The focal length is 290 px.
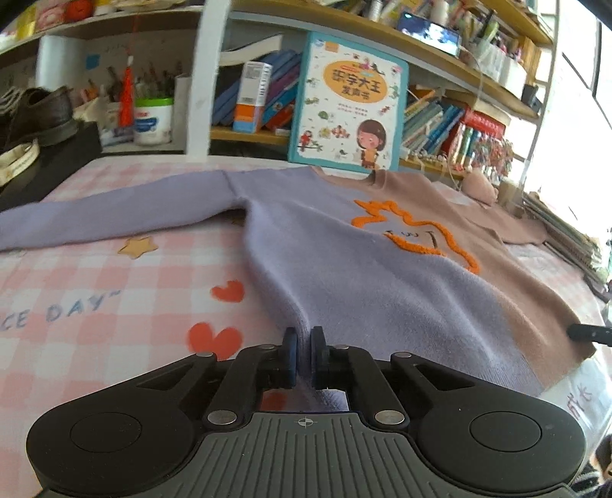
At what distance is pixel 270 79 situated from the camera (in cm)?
50.1

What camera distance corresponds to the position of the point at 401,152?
594 mm

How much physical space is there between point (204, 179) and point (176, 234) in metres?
0.104

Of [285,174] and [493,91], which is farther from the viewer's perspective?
[493,91]

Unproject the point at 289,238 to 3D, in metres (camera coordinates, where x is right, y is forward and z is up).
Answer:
(-0.015, 0.245, 0.023)

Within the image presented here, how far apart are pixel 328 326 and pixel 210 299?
0.277ft

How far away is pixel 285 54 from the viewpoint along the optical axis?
0.477 m

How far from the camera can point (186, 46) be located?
1.770 ft

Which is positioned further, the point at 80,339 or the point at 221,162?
the point at 221,162

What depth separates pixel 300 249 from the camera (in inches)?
9.16

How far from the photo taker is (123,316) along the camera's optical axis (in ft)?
0.523

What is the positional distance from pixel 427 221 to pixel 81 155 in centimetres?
57.2

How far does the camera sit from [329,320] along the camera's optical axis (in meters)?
0.175

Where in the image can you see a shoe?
(38, 115)

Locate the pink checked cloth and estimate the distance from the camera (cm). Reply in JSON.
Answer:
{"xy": [115, 291], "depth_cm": 17.5}

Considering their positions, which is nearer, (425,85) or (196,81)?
(196,81)

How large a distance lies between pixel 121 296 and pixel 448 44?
29.45 inches

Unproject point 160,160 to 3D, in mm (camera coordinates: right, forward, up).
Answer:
(-251, 423, 178)

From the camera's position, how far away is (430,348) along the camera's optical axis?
0.545 ft
